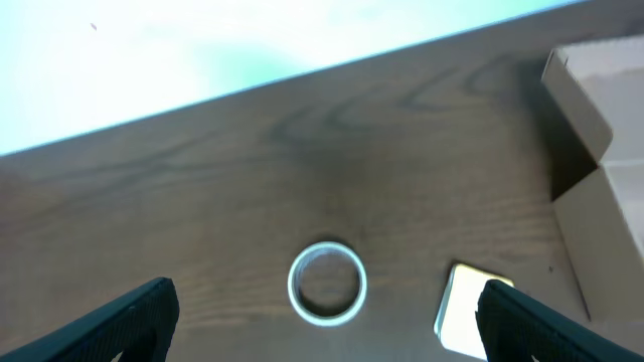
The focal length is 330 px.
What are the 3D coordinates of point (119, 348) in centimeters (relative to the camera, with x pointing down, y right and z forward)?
(3.7, -4.5, 7.1)

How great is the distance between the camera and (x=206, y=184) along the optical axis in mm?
477

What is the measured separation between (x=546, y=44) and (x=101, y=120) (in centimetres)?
71.3

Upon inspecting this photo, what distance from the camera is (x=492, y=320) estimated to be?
0.287 feet

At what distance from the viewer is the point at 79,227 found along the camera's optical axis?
48.2 centimetres

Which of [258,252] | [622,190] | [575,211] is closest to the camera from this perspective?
[622,190]

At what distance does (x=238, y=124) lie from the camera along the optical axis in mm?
513

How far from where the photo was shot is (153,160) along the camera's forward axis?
0.511 meters

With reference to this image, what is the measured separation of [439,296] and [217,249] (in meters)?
0.282

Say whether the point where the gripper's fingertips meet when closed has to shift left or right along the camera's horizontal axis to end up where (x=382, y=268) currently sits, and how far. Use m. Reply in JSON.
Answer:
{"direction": "right", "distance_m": 0.071}

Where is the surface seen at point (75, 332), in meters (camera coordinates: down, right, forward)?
(0.029, -0.048, 0.063)

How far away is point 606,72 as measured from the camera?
14.60 inches

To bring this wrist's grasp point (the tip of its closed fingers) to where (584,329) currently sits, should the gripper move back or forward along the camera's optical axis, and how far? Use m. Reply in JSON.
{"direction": "back", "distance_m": 0.030}

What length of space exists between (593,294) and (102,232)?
2.019 feet

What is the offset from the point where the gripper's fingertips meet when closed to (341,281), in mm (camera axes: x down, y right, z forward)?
(86, 22, 297)

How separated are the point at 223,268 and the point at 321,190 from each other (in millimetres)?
163

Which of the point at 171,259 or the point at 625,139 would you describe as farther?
the point at 171,259

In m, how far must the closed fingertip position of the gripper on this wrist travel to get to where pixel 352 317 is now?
0.306

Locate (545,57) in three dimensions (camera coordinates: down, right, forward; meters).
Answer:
(-0.182, 0.325, 0.474)

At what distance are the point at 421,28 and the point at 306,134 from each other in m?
0.240

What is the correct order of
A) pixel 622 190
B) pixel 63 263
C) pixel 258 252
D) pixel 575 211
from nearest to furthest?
1. pixel 622 190
2. pixel 575 211
3. pixel 258 252
4. pixel 63 263

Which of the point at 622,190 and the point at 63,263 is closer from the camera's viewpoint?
the point at 622,190

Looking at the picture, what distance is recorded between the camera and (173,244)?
44.7cm

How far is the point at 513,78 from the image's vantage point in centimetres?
46.8

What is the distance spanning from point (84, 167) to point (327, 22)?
0.450 m

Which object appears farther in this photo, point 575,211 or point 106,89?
point 106,89

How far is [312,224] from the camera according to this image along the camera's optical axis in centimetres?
42.7
